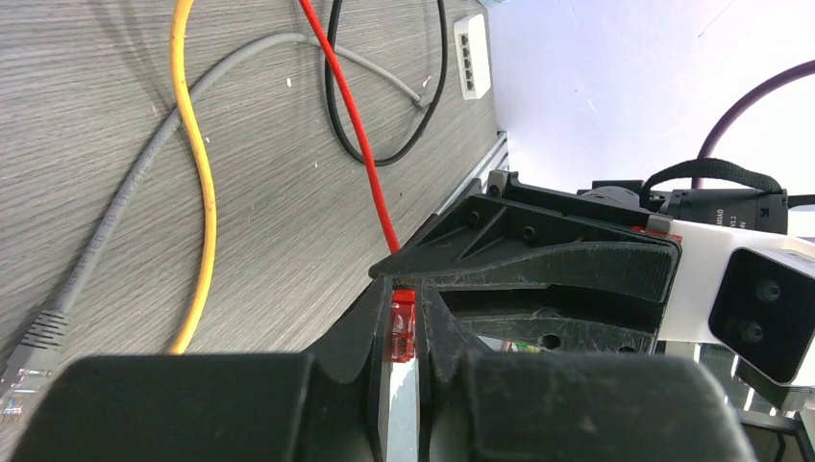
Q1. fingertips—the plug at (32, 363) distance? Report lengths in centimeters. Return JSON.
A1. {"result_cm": 15.1}

